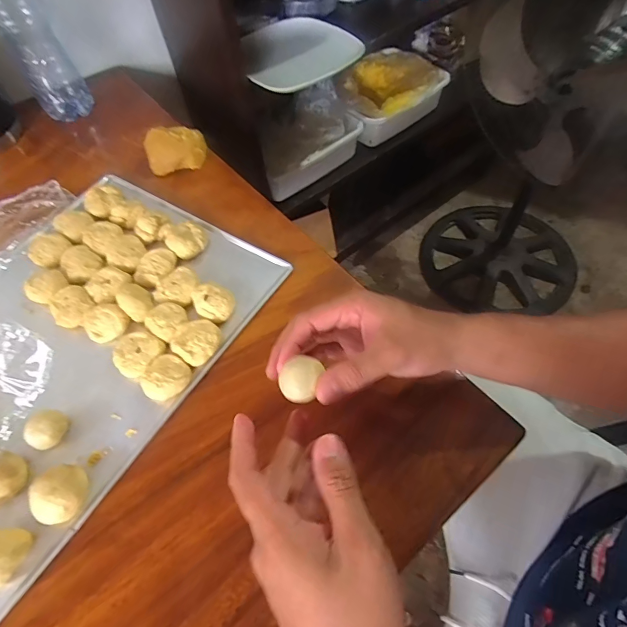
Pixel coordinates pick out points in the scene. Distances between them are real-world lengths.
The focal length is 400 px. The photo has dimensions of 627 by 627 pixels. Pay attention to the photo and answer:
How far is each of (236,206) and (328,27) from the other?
482 millimetres

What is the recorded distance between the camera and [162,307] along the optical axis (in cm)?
43.6

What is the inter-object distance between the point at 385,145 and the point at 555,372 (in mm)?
884

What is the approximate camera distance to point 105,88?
2.325 ft

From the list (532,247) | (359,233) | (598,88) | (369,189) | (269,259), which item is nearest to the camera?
(269,259)

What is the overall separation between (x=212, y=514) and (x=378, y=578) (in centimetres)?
19.3

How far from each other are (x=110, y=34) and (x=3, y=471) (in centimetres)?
79.9

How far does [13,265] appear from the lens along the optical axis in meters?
0.489

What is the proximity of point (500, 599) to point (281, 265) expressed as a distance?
0.442 meters

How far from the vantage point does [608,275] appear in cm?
134.3

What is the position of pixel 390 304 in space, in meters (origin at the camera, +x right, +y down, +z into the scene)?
(0.061, -0.007, 0.313)

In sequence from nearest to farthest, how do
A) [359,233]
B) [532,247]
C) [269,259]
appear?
[269,259] → [532,247] → [359,233]

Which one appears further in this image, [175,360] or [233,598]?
[175,360]

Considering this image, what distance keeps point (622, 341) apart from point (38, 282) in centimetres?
59.8

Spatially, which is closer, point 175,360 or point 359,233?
point 175,360

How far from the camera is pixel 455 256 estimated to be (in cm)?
138.7

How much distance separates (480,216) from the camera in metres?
1.513

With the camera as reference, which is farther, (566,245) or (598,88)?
(566,245)

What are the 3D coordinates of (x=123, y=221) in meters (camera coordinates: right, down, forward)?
(-0.248, -0.120, 0.521)

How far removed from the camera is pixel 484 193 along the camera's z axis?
61.78 inches

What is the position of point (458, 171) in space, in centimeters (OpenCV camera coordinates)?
(54.8, -53.9, 150.9)

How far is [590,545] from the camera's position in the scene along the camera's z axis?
1.076 feet

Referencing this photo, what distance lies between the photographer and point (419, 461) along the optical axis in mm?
363
